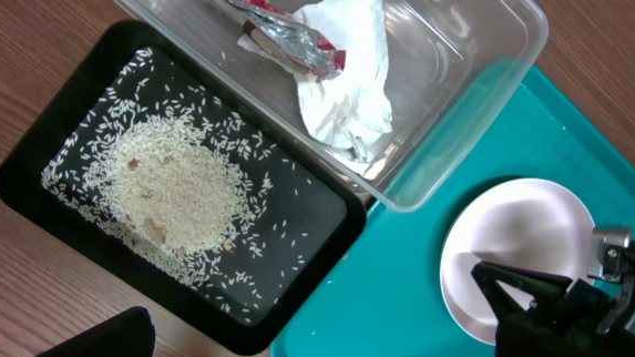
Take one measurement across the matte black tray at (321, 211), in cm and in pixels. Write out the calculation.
True size ≈ 29.5 cm
Opposite edges: (56, 98), (308, 293)
Size in pixels = √((308 - 56)² + (293 - 98)²) = 319 px
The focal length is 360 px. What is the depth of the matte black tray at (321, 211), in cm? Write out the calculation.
Depth = focal length × true size / size in pixels = 360 × 29.5 / 319 = 33.3 cm
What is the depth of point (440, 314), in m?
0.400
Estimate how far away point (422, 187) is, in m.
0.278
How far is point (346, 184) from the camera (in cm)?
36.0
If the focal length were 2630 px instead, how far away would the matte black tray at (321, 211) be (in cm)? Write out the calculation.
Depth = focal length × true size / size in pixels = 2630 × 29.5 / 319 = 243.2 cm
